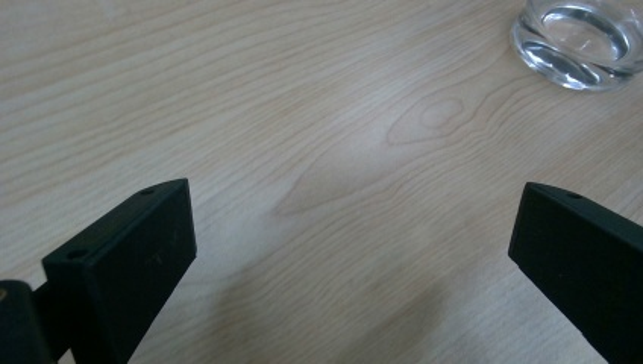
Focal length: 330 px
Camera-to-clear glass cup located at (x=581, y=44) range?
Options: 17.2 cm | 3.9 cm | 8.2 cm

17.2 cm

